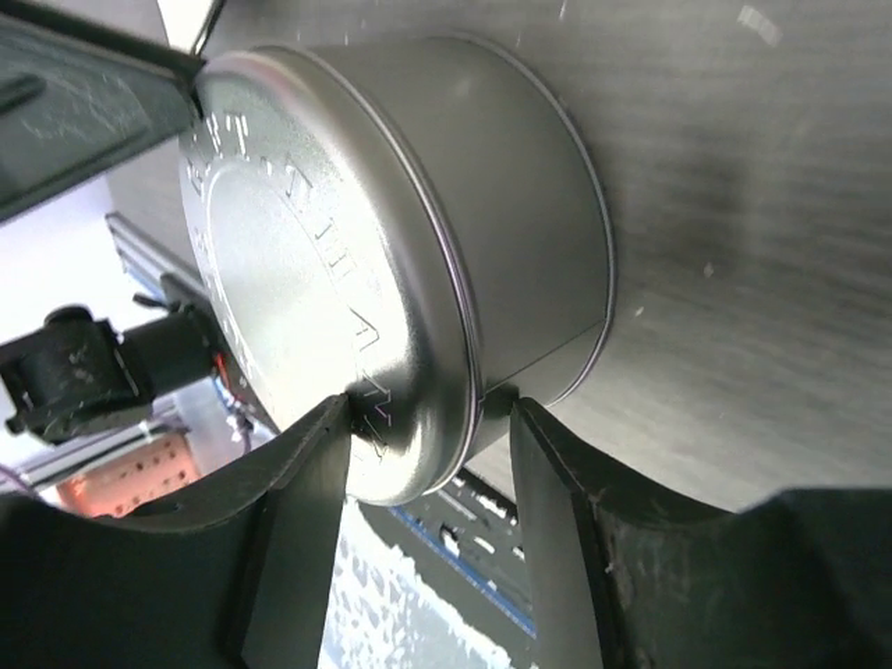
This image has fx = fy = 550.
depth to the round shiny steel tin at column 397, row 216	0.112 metres.
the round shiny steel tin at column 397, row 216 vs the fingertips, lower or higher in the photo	Higher.
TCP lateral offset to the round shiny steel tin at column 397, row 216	0.006 metres left.
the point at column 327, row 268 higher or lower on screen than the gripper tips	Higher.
